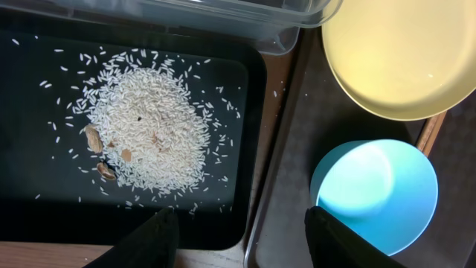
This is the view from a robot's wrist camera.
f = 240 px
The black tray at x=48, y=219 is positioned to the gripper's left.
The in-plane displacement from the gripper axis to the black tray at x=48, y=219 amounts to 19.1 centimeters left and 10.9 centimeters down.
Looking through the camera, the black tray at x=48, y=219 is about 23.9 centimeters away.
